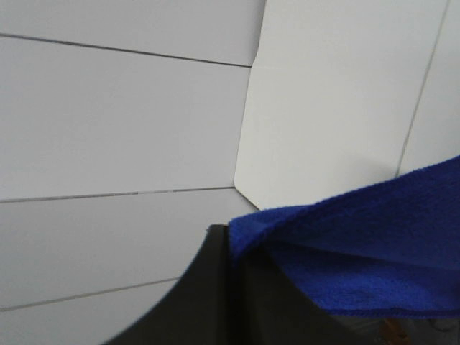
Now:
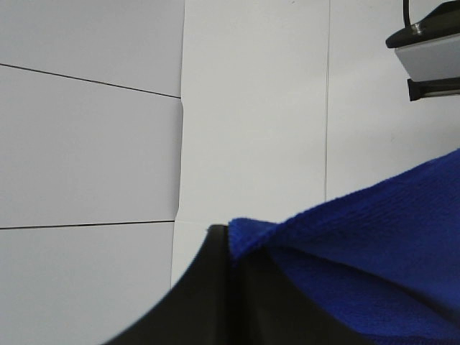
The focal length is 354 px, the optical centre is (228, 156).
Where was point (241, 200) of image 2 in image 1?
[330, 43]
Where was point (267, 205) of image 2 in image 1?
[359, 47]
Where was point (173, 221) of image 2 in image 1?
[249, 70]
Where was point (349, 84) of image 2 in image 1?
out of view
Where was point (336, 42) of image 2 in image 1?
out of view
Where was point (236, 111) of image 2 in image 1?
out of view
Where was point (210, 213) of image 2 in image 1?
[291, 60]
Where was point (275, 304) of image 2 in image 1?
on the gripper
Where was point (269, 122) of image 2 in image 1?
out of view
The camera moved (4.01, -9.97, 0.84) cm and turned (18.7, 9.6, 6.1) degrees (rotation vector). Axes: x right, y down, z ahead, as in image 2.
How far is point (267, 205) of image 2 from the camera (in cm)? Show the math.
Match in image 1: (359, 47)
Lens distortion: small
Corrected for the turn = (359, 47) rotated by (-18.7, -9.6, -6.1) degrees = (285, 159)
Shift in y = 159 - 205 = -46 px
Pixels from centre = 159 - 156 = 3 px
Depth = (focal length * move down - pixels from centre * move ahead) / shift = (354 * (-9.97) - 3 * 0.84) / (-46) = (-3529.38 - 2.52) / (-46) = -3531.9 / (-46) = 76.8 cm
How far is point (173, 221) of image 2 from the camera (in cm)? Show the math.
Match in image 1: (249, 70)
Lens distortion: small
Corrected for the turn = (249, 70) rotated by (-18.7, -9.6, -6.1) degrees = (186, 189)
Shift in y = 189 - 221 = -32 px
Pixels from centre = 189 - 156 = 33 px
Depth = (focal length * move down - pixels from centre * move ahead) / shift = (354 * (-9.97) - 33 * 0.84) / (-32) = (-3529.38 - 27.72) / (-32) = -3557.1 / (-32) = 111.2 cm
